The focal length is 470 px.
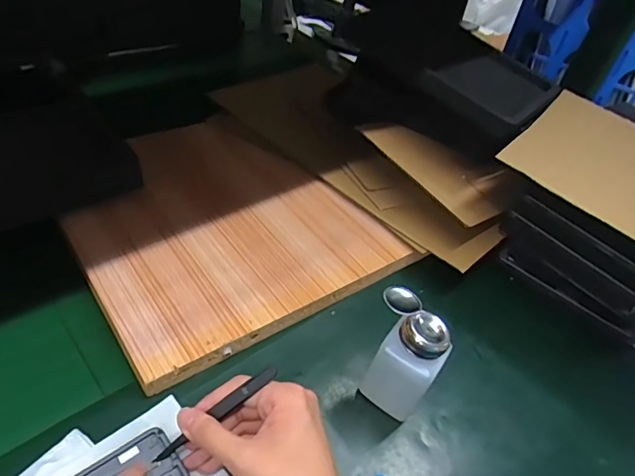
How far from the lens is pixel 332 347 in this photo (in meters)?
0.49

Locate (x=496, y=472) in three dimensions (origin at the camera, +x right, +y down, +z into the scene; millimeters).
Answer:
(161, 211, 431)

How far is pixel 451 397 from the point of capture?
1.541 ft

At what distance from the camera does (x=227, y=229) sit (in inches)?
21.71

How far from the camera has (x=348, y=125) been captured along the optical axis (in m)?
0.68

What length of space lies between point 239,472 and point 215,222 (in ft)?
1.03

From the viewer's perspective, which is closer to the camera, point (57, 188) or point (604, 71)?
point (57, 188)

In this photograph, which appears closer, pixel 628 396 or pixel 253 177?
pixel 628 396

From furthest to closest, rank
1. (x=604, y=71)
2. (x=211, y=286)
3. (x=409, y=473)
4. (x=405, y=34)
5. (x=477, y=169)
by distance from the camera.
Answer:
(x=405, y=34) > (x=604, y=71) > (x=477, y=169) > (x=211, y=286) > (x=409, y=473)

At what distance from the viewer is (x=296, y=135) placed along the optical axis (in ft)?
2.30

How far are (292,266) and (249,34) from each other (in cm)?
77.5

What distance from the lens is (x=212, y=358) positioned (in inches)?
17.12

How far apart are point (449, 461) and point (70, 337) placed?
0.37m

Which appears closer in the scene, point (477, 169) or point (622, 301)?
point (622, 301)

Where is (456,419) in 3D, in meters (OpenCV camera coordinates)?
(0.133, 0.174, 0.458)

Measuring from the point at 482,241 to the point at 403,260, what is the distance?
0.338 feet

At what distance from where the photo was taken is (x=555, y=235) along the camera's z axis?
53.9 centimetres

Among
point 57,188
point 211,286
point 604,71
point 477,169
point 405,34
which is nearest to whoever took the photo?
point 211,286

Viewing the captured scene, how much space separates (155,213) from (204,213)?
0.06 metres

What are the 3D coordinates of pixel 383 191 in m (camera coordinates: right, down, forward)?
(0.087, -0.062, 0.630)

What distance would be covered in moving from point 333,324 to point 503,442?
0.644 ft

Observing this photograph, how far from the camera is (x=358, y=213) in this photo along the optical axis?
23.76 inches

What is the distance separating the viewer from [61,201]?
0.53m
